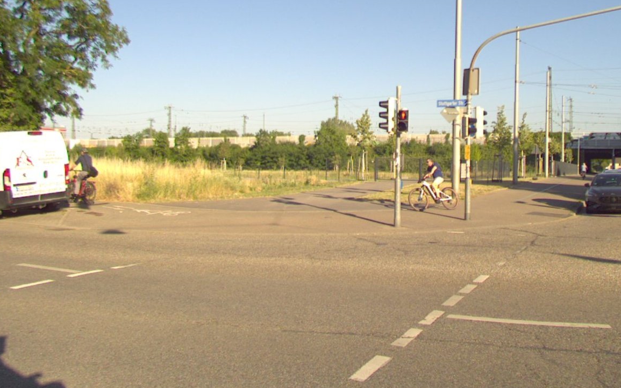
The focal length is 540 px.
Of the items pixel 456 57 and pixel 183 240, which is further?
pixel 456 57

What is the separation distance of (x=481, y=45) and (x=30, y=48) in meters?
20.9

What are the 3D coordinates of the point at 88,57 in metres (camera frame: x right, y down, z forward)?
(-12.97, -7.88, 32.36)

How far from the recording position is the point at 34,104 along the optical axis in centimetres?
2863

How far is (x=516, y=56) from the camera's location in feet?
112

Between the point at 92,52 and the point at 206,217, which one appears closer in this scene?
the point at 206,217

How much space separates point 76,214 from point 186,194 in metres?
5.08

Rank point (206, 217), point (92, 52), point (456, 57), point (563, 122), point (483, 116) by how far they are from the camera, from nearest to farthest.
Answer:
point (483, 116)
point (206, 217)
point (456, 57)
point (92, 52)
point (563, 122)

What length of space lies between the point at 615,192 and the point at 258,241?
12927 mm

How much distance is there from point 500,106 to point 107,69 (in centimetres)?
2629

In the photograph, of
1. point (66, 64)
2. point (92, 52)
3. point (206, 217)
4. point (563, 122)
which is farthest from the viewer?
point (563, 122)

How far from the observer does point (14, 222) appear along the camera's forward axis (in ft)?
52.5

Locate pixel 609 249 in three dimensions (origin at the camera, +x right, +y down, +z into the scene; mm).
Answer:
(5303, 968, 9169)

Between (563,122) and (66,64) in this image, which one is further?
(563,122)

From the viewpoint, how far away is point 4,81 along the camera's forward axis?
26528mm

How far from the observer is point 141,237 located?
40.0ft

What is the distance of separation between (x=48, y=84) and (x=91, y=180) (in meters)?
10.7

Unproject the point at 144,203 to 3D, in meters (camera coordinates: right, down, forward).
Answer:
(-5.85, 0.30, 19.82)

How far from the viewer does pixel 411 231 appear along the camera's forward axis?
42.3 ft

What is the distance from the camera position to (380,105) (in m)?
13.4

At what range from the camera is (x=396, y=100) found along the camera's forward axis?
13.3 metres

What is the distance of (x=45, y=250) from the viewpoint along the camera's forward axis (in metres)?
9.71

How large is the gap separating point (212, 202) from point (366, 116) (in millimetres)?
23879
